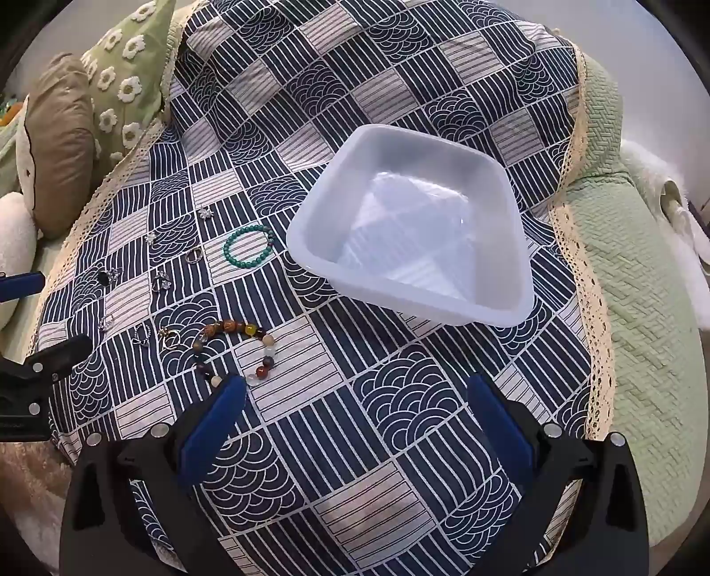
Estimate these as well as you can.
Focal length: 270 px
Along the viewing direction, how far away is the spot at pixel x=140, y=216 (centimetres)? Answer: 30.5 cm
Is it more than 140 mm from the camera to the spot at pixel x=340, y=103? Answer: Yes
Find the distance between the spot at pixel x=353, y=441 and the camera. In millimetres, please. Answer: 191 mm
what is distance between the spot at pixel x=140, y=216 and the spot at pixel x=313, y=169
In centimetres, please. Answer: 27.7 cm
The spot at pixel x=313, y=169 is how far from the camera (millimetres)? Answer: 374 mm
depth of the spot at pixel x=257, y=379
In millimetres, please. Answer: 209 mm
